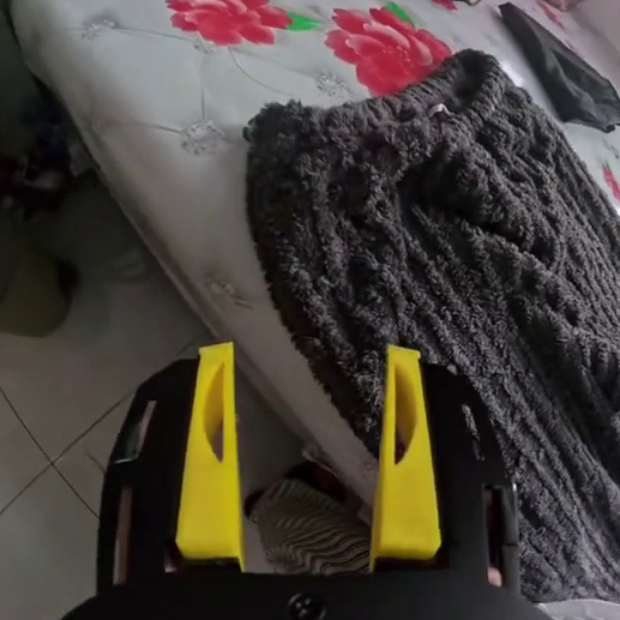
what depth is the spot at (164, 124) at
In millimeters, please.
The estimated depth of the spot at (164, 124) from the camera is 230 mm.
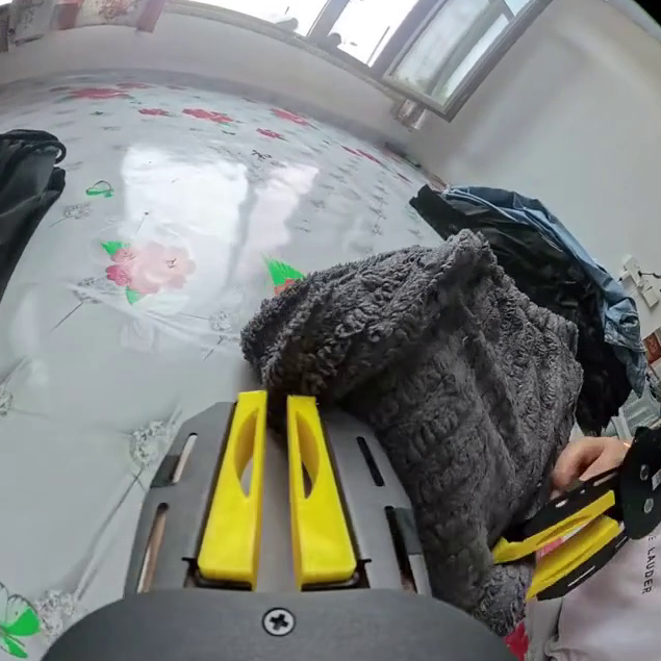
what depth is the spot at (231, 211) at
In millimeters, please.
The estimated depth of the spot at (231, 211) from the camera is 351 mm.
